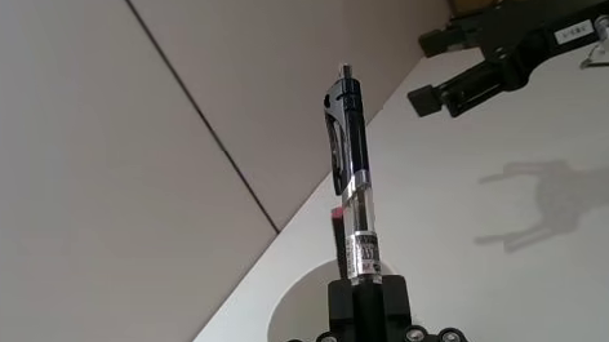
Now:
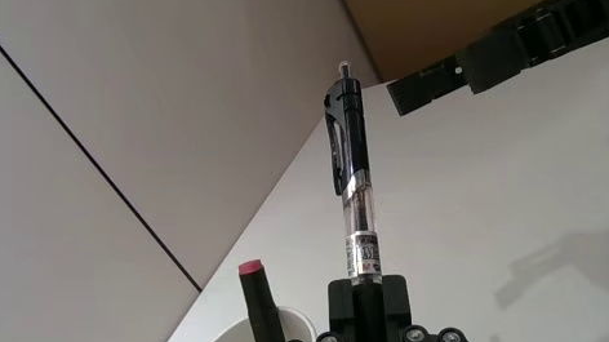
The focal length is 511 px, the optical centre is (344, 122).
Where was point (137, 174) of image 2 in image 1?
[230, 116]
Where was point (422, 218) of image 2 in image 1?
[505, 188]
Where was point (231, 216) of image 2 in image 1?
[312, 165]
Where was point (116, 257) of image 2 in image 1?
[208, 191]
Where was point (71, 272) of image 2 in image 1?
[168, 200]
